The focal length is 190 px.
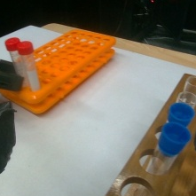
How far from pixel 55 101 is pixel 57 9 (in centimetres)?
152.9

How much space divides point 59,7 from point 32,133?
1.609 metres

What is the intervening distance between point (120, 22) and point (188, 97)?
1546mm

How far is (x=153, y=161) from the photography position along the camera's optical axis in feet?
0.477

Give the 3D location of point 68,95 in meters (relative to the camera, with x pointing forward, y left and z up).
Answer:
(0.351, 0.054, 0.005)

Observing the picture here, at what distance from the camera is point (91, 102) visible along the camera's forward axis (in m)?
0.335

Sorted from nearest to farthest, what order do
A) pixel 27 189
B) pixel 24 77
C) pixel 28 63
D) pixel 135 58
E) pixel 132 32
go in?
pixel 27 189 < pixel 28 63 < pixel 24 77 < pixel 135 58 < pixel 132 32

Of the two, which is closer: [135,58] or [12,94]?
[12,94]

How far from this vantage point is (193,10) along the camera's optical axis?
186.1cm

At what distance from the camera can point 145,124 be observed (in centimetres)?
29.2

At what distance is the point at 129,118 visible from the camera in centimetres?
30.3

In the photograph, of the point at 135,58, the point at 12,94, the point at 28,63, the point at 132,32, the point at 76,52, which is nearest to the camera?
the point at 28,63

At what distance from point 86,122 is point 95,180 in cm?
9.4

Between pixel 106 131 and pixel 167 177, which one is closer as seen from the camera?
pixel 167 177

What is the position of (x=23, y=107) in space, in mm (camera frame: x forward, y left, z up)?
(316, 125, -16)

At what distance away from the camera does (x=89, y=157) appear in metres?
0.250

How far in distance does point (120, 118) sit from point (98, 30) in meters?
1.556

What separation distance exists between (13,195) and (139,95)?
0.244 meters

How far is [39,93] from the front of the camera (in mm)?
282

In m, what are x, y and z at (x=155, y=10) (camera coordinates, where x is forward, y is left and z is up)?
(1.978, -0.575, 0.883)

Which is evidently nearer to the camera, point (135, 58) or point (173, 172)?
point (173, 172)

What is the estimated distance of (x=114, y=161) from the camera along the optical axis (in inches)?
9.69

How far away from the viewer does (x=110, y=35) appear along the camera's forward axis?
1702 mm
